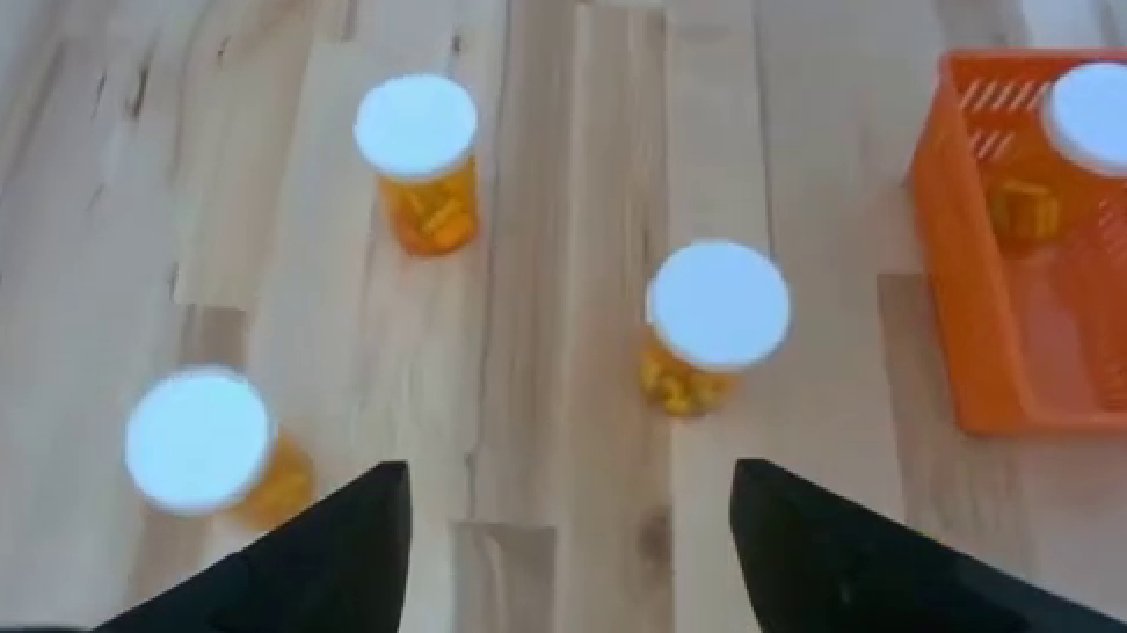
Q1. Actual length of the pill bottle @ (416, 114), please.
A1. 7.3 cm

Q2. Before I do anything, I need to know how wide the white cap @ (720, 290) is.
A2. 4.5 cm

Q3. Width of the pill bottle @ (416, 114) please.
A3. 3.7 cm

